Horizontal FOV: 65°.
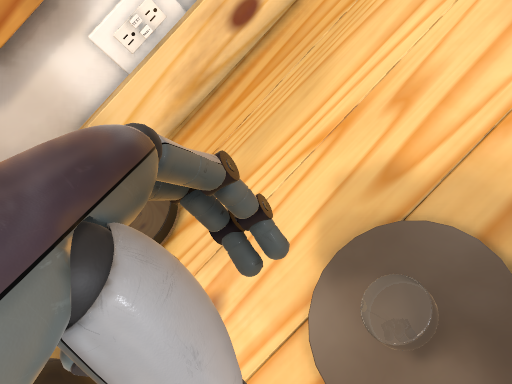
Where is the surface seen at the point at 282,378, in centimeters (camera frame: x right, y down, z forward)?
(2.1, 14.8, 31.9)

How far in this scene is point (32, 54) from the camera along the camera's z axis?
1.610 feet

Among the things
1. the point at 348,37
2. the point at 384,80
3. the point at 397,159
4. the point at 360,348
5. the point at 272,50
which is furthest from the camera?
the point at 272,50

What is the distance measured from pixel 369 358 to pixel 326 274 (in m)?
0.073

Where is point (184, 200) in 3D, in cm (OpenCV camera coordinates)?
(-3.5, 0.4, 19.5)

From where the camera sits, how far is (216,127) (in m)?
0.549

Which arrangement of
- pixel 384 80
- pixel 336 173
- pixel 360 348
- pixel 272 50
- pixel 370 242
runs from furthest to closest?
pixel 272 50, pixel 384 80, pixel 336 173, pixel 370 242, pixel 360 348

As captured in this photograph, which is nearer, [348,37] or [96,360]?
[96,360]

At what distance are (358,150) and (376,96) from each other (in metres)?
0.066

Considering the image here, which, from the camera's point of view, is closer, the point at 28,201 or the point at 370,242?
the point at 28,201

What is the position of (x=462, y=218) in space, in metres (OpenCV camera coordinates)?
(0.155, 0.020, 0.302)

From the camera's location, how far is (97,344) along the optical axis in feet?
0.256

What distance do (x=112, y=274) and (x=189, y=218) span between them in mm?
409

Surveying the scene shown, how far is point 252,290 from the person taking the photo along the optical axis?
378mm

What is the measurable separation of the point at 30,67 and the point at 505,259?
53.7cm

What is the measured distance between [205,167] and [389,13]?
1.319ft

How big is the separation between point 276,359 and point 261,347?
1.8 centimetres

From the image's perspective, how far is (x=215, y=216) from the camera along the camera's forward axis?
20.1 centimetres

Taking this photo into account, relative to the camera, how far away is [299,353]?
12.66 inches

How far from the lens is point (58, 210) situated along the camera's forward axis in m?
0.077

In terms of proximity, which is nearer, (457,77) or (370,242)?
(370,242)

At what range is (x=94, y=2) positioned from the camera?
49.5 centimetres

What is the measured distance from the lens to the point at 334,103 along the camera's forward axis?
17.39 inches
